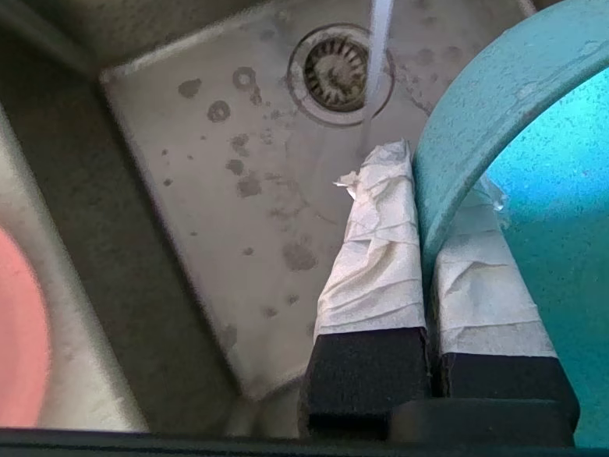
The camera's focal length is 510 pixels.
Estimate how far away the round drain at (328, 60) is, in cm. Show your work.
Actual size ≈ 10.8 cm
Endpoints: (325, 122), (330, 25)
Size in the image = √((330 − 325)² + (122 − 25)²) = 97 px
Depth = focal length × actual size / size in the image = 510 × 10.8 / 97 = 56.8 cm
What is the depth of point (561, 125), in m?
0.162
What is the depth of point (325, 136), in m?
0.549
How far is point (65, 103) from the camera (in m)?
0.418
